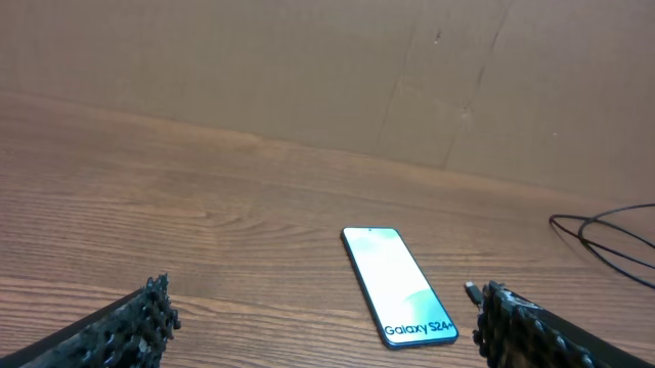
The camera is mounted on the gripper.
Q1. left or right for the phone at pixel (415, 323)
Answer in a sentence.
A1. The answer is right.

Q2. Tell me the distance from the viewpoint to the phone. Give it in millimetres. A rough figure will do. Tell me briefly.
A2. Estimated at 303 mm.

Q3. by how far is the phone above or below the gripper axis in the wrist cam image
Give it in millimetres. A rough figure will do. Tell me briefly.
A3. 175 mm down in the tool frame.

